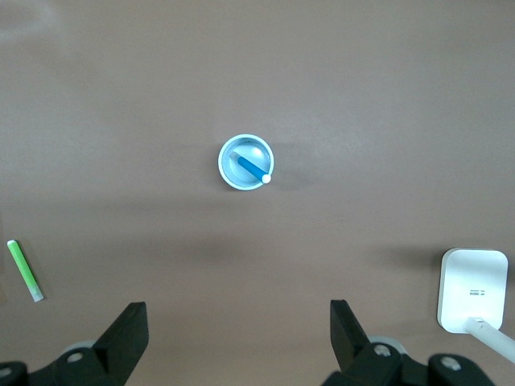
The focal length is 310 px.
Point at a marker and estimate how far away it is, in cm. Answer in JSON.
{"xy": [13, 245], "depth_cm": 60.6}
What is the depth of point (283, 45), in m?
0.58
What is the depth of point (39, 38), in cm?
58.2
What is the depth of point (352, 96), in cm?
58.4
